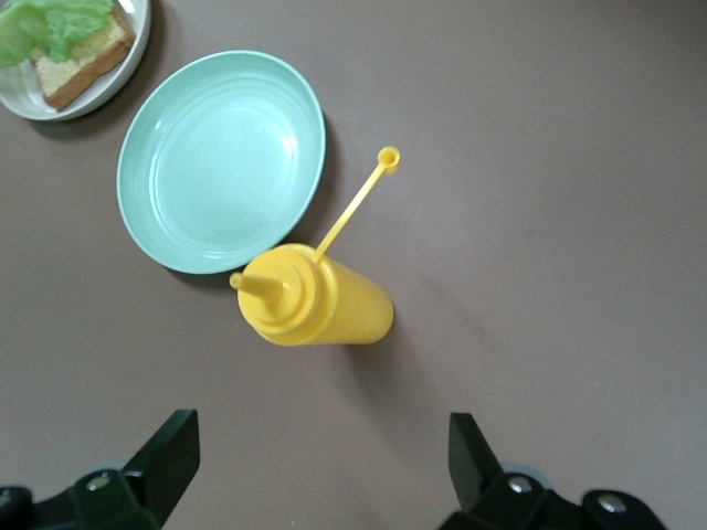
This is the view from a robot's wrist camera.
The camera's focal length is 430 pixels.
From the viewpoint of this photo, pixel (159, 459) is 120 millimetres away.
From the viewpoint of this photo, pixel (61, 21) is 409 millimetres away.
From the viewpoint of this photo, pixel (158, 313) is 376 millimetres away.
